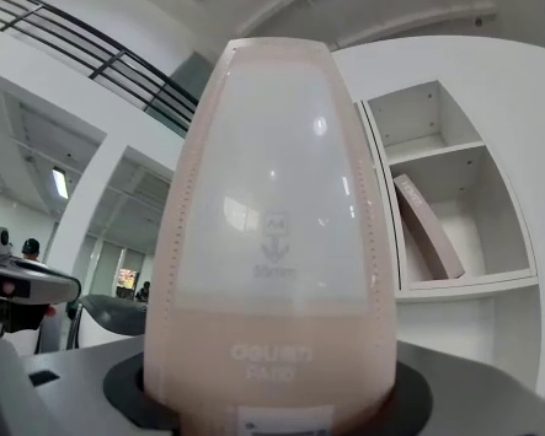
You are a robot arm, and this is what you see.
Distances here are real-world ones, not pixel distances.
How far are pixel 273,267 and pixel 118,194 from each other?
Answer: I'd say 307.8cm.
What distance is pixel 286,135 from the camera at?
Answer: It's roughly 8.0cm from the lens.
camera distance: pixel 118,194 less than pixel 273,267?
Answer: no
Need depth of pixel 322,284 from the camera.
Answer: Estimated at 6.0cm.
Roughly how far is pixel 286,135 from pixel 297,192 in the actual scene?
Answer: ~2.9cm
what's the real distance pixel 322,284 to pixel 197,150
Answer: Roughly 7.3cm.
